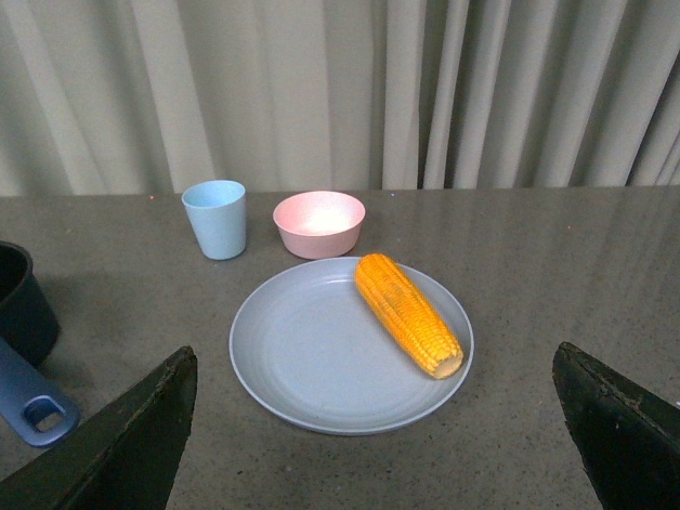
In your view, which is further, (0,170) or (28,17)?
(0,170)

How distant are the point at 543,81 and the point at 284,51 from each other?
387mm

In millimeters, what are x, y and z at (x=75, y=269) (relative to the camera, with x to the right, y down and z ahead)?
(-339, 18, 545)

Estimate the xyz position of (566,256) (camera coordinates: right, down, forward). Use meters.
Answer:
(0.294, 0.001, 0.556)

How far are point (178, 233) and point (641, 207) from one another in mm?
711

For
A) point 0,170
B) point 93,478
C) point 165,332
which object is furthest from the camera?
point 0,170

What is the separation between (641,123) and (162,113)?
28.63 inches

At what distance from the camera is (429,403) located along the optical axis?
1.141 feet

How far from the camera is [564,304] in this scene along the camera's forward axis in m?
0.475

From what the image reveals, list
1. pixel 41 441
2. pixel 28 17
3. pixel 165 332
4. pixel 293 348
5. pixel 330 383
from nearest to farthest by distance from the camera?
pixel 41 441 < pixel 330 383 < pixel 293 348 < pixel 165 332 < pixel 28 17

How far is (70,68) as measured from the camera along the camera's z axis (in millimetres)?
613

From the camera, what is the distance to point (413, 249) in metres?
0.571

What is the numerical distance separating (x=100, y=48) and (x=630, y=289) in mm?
765

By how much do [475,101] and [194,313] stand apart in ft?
1.620

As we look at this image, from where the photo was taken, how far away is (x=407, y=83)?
2.035ft

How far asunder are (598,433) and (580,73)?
690 mm

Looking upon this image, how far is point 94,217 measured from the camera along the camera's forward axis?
2.174ft

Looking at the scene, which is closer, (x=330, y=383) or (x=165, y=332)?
(x=330, y=383)

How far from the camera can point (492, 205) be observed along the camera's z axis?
0.685m

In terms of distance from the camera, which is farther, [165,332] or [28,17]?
[28,17]

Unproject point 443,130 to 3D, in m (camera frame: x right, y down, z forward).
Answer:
(0.159, -0.191, 0.664)

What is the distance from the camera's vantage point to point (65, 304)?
485 mm

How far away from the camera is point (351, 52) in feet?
2.017
